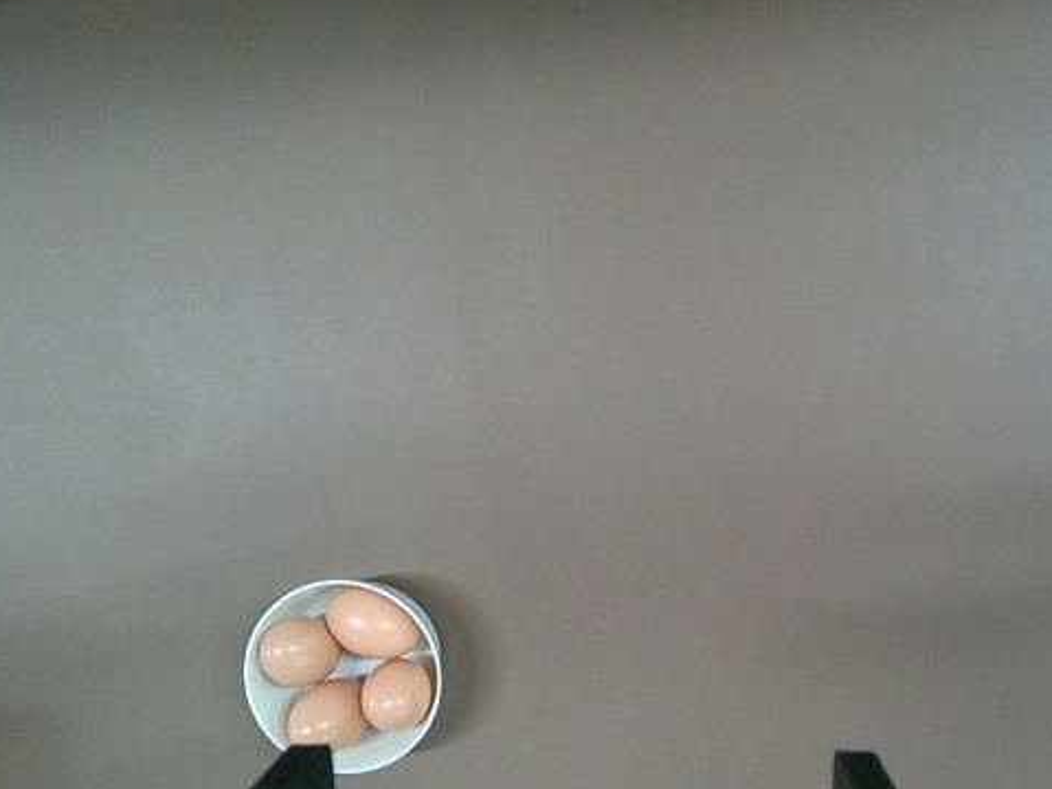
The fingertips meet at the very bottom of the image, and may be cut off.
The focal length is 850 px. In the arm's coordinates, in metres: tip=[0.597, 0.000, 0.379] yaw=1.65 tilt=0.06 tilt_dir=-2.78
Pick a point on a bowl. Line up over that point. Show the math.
Bowl: pixel (374, 752)
Spot straight below the gripper: (635, 521)
Error right in the image ≈ -0.161 m
Error up in the image ≈ -0.137 m
Image right, in the arm's axes = (cos(yaw), sin(yaw)) = (cos(1.65), sin(1.65)) = (-0.079, 0.997)
Image up, in the arm's axes = (-sin(yaw), cos(yaw)) = (-0.997, -0.079)
Move = error right × image right + error up × image up = -0.161 × (-0.079, 0.997) + (-0.137) × (-0.997, -0.079) = (0.149, -0.150) m
New position = tip + move = (0.597, 0.000) + (0.149, -0.150) = (0.746, -0.150) m
Length of the move = √(0.149² + (-0.150)²) = 0.211 m
Lined up before the move (within 0.02 m)? 0.211 ≥ 0.02, so no
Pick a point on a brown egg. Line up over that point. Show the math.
Brown egg: pixel (400, 686)
Spot straight below the gripper: (635, 521)
Error right in the image ≈ -0.140 m
Error up in the image ≈ -0.091 m
Image right, in the arm's axes = (cos(yaw), sin(yaw)) = (cos(1.65), sin(1.65)) = (-0.079, 0.997)
Image up, in the arm's axes = (-sin(yaw), cos(yaw)) = (-0.997, -0.079)
Move = error right × image right + error up × image up = -0.140 × (-0.079, 0.997) + (-0.091) × (-0.997, -0.079) = (0.102, -0.132) m
New position = tip + move = (0.597, 0.000) + (0.102, -0.132) = (0.699, -0.132) m
Length of the move = √(0.102² + (-0.132)²) = 0.167 m
Lined up before the move (within 0.02 m)? 0.167 ≥ 0.02, so no
